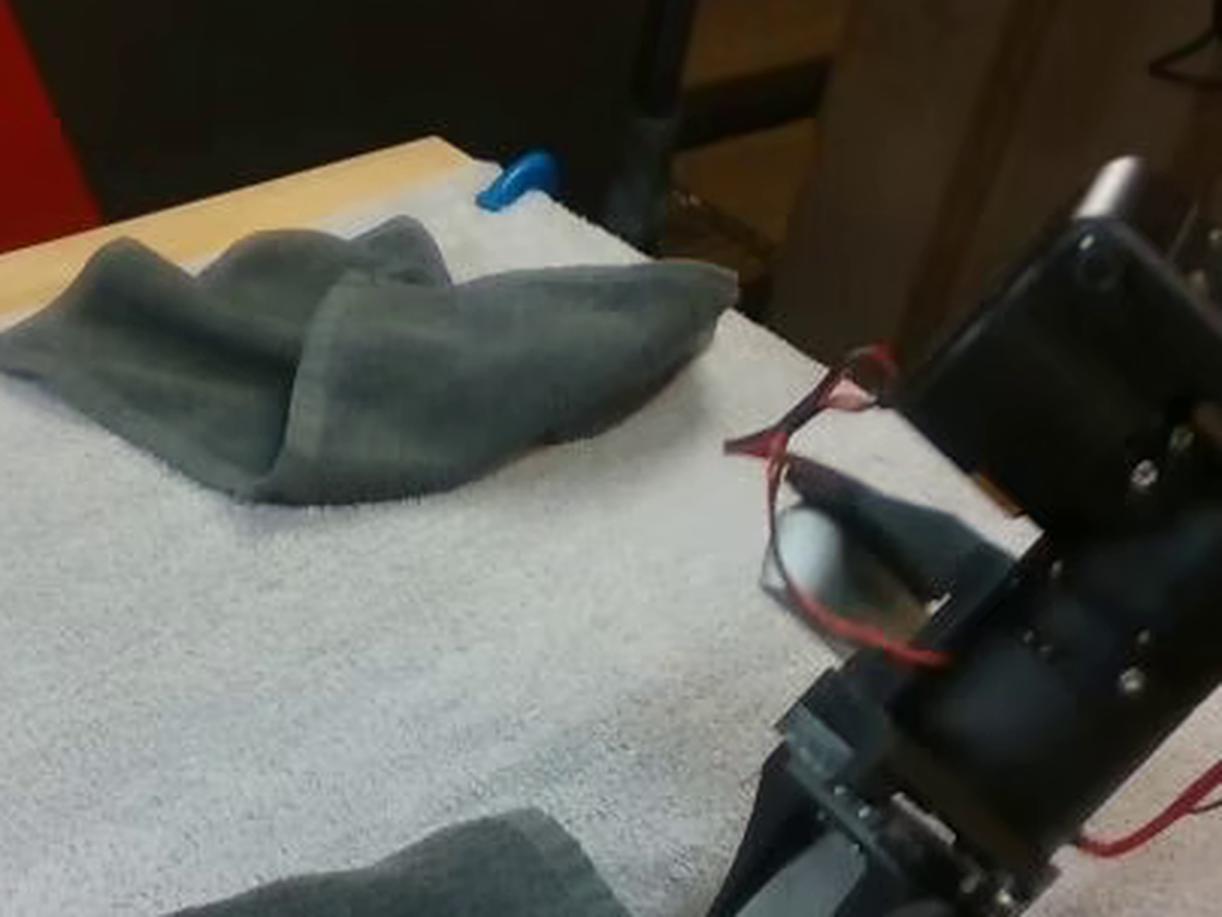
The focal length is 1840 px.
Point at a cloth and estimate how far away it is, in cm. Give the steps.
Pixel: (322, 370)
Edges: (50, 388), (713, 331)
Size in the image = √((713 − 50)² + (388 − 331)²) = 665 px
Real size ≈ 24.9 cm
Depth = focal length × real size ÷ size in the image = 1840 × 24.9 ÷ 665 = 68.9 cm
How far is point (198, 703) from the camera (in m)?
0.564
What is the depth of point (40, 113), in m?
1.178
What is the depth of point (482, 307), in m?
0.678
